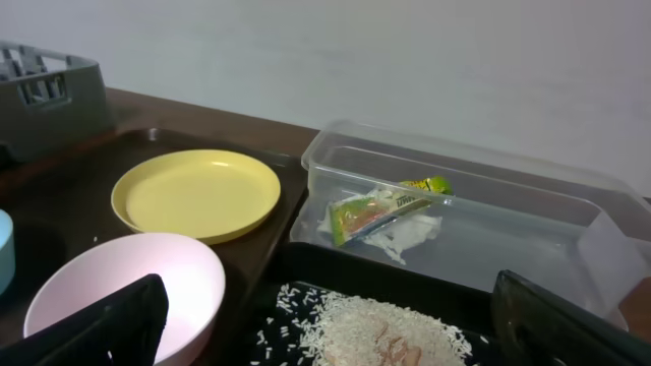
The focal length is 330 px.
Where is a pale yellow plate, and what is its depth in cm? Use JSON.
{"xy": [197, 193], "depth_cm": 40.1}
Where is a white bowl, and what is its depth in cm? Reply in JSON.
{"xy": [173, 255], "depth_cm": 27.0}
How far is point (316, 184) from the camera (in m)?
0.313
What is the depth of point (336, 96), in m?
0.585
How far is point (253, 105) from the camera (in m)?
0.634
